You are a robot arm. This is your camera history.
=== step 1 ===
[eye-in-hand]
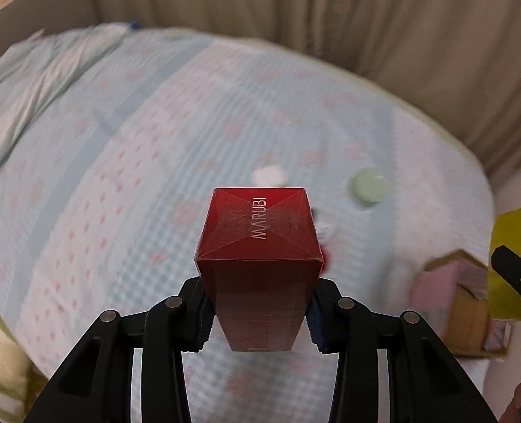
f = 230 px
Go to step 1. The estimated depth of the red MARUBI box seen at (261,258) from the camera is 0.059 meters.
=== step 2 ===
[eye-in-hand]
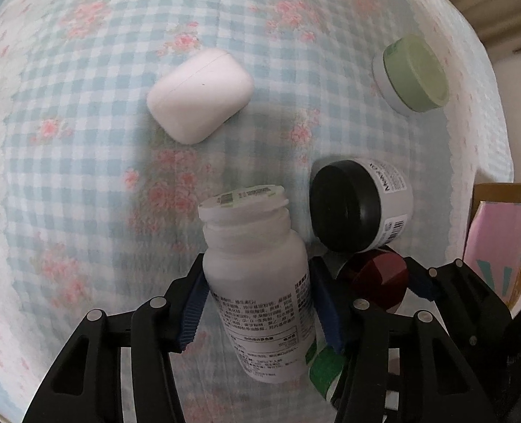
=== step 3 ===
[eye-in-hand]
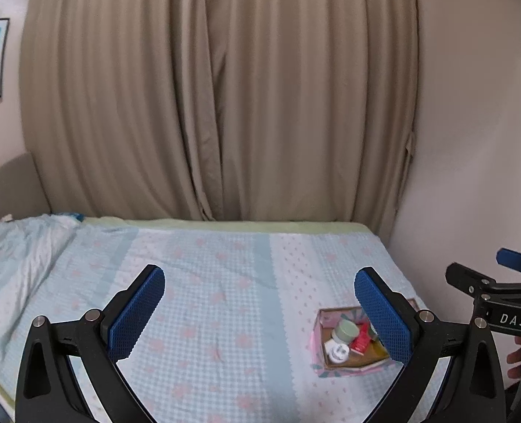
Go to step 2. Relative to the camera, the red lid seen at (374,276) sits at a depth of 0.115 meters.
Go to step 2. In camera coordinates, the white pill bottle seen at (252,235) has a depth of 0.090 meters.
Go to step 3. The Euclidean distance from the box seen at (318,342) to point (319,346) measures 0.014 meters.
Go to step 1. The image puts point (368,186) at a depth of 0.349 meters.
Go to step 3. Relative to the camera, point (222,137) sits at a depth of 0.911 meters.
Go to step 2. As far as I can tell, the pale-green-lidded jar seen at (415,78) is 0.121 meters from the camera.
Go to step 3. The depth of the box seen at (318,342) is 0.465 meters.
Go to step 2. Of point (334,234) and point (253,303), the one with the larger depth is point (334,234).
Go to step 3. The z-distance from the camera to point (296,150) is 0.886 meters.
